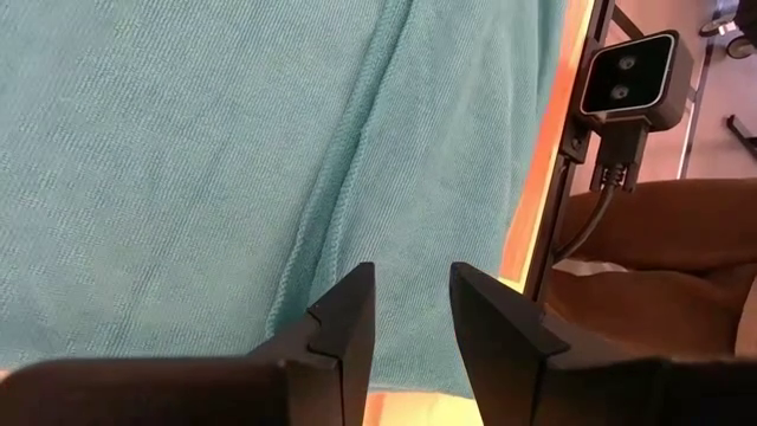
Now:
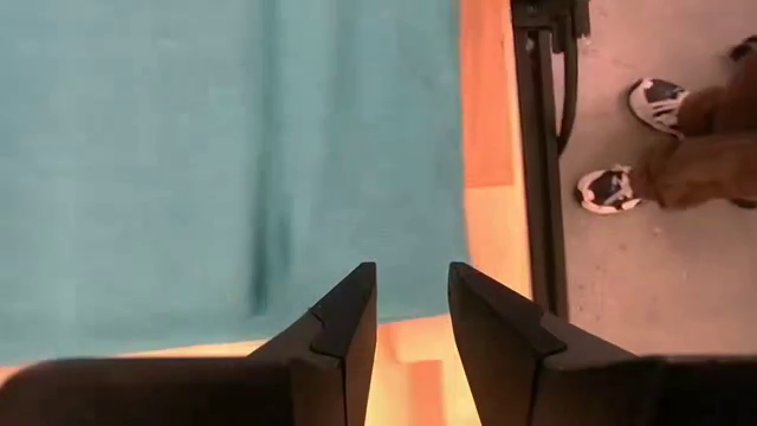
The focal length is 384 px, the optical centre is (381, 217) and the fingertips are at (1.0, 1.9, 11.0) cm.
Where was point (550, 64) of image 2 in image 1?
[568, 192]
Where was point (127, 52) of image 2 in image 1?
out of view
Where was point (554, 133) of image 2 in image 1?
[555, 247]
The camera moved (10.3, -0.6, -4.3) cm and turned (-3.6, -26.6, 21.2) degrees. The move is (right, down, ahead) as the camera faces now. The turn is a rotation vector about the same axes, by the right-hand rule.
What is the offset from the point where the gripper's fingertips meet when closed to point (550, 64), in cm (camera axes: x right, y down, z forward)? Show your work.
Same point in image 1: (568, 192)
Lens distortion: small
Without the rotation = (568, 192) rotated by (3.6, 26.6, -21.2) degrees = (838, 9)
Disparity in x = 838 - 550 = 288 px
Pixels from centre = 838 - 381 = 457 px
Depth = (focal length * move right - pixels from centre * move ahead) / disparity = (384 * 10.3 - 457 * (-4.3)) / 288 = (3955.2 - (-1965.1)) / 288 = 5920.3 / 288 = 20.6 cm
Right of the camera: about 9.2 cm
Down from the camera: about -8.3 cm
Offset = (right, down, depth) - fingertips = (9.2, -8.3, 20.6) - (1.0, 1.9, 11.0) = (8.2, -10.2, 9.6) cm
Would closing now pinch that exact spot? no
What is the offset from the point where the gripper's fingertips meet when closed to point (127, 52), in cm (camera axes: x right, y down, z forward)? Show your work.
Same point in image 1: out of view, so can't triangulate
Depth by eye: about 19.4 cm
Right of the camera: about -13.0 cm
Down from the camera: about -8.5 cm
Offset = (right, down, depth) - fingertips = (-13.0, -8.5, 19.4) - (1.0, 1.9, 11.0) = (-14.0, -10.4, 8.4) cm
Would closing now pinch that exact spot? no
